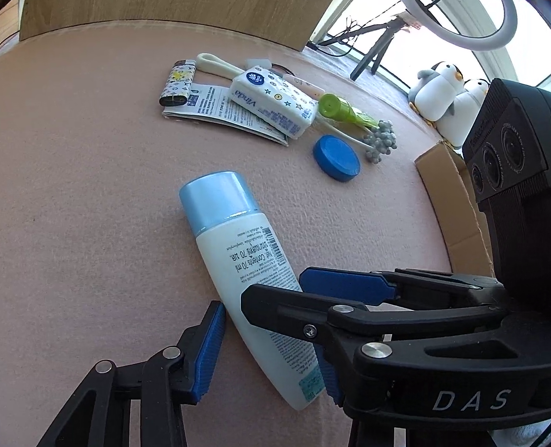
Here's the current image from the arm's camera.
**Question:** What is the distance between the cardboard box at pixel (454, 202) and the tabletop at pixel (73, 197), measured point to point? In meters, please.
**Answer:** 0.413

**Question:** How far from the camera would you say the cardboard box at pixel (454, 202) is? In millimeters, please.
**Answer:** 268

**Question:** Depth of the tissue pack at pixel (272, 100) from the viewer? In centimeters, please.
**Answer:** 17.7

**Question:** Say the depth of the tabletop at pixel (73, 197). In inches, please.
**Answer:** 4.3

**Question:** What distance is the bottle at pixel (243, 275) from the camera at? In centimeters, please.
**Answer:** 11.1

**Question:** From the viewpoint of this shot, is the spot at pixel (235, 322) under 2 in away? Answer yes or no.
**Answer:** no

